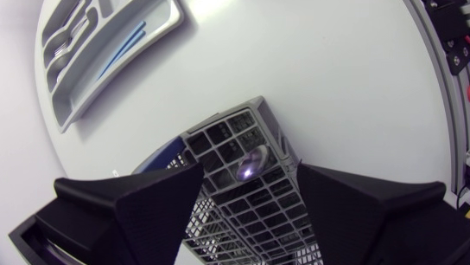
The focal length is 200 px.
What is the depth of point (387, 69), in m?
0.224
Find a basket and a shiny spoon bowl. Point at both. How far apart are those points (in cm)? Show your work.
Basket: at (257, 203), depth ≈ 16.0 cm
Shiny spoon bowl: at (251, 159), depth ≈ 13.5 cm
Gap across the image ≈ 4.6 cm
Depth gap = 16.0 - 13.5 = 2.5 cm
Straight-line distance = sqrt(gap across the image^2 + depth gap^2) = sqrt(4.6^2 + 2.5^2) = 5.2 cm
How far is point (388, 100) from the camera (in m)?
0.232
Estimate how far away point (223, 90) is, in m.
0.261
